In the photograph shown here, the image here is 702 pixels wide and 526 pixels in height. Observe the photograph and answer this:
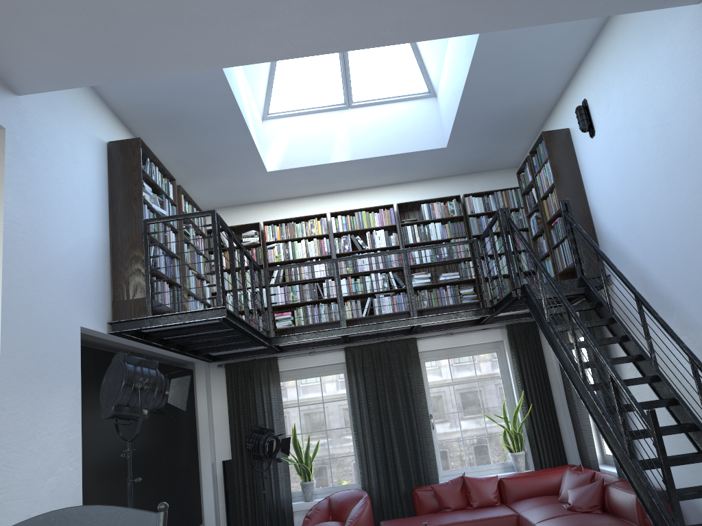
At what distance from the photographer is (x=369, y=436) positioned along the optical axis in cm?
748

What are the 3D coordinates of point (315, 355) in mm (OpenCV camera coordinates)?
(-457, 1518, 7865)

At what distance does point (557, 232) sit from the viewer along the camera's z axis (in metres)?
6.50

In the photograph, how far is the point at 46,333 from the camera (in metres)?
3.90

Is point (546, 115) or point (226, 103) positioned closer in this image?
point (226, 103)

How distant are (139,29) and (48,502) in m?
2.86

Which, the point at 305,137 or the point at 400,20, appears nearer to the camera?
the point at 400,20

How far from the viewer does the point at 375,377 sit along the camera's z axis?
302 inches

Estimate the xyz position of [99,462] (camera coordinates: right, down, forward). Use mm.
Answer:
(-1922, 1715, 4646)

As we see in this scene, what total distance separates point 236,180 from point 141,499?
379 cm

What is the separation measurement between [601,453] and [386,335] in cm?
287

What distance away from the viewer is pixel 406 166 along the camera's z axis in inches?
311

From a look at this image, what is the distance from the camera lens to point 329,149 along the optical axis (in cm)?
751

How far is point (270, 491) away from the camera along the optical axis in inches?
288

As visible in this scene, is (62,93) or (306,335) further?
(306,335)

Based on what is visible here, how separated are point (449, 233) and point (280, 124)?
259cm

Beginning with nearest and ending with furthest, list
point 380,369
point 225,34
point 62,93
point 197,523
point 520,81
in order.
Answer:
point 225,34 → point 62,93 → point 520,81 → point 197,523 → point 380,369

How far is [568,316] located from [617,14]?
223cm

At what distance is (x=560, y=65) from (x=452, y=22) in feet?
8.34

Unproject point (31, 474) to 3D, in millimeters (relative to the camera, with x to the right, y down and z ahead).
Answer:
(-1846, 1365, 3506)

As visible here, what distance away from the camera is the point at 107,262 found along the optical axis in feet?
16.5

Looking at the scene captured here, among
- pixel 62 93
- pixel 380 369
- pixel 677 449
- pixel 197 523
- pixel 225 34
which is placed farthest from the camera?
pixel 380 369

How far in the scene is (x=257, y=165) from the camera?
285 inches
